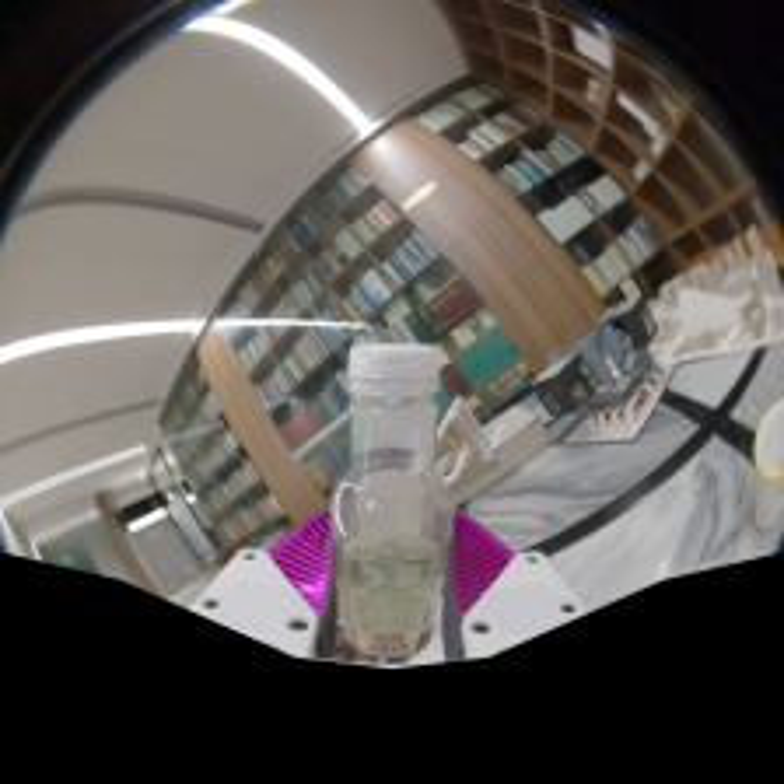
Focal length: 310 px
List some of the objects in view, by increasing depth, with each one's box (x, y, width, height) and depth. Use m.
black box: [602, 298, 56, 52]; 0.484 m
black box: [532, 354, 63, 62]; 0.583 m
white architectural model: [438, 399, 112, 105]; 0.824 m
book: [497, 168, 31, 28]; 1.867 m
book: [402, 238, 25, 32]; 2.245 m
book: [350, 217, 28, 28]; 2.342 m
book: [336, 228, 28, 31]; 2.418 m
book: [340, 298, 24, 24]; 2.518 m

